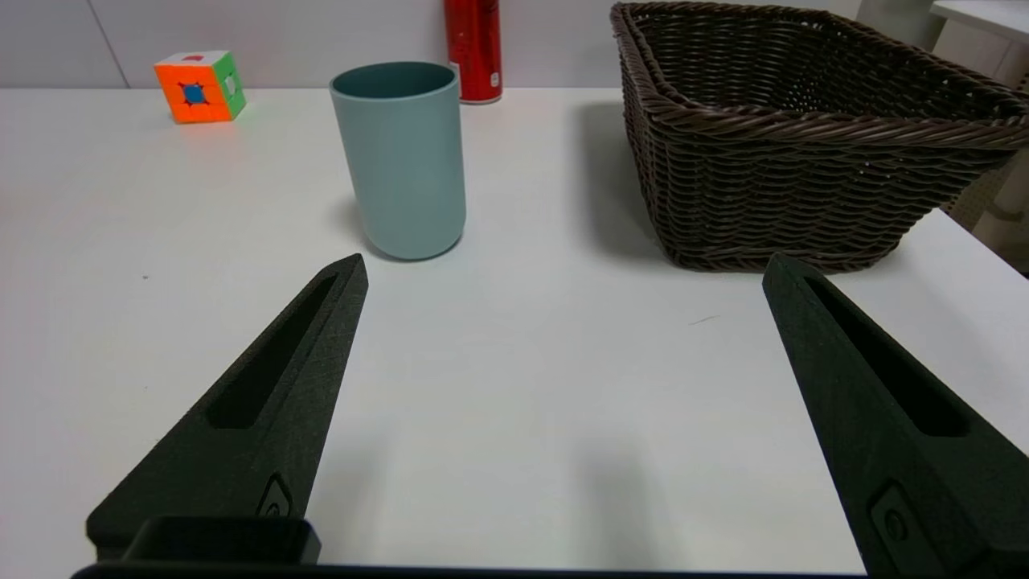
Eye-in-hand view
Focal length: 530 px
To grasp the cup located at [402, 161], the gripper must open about 6.6 cm.
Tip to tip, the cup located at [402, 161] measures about 12.0 cm.
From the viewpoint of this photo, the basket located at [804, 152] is 25.3 cm away.
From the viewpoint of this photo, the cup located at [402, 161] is 28.7 cm away.
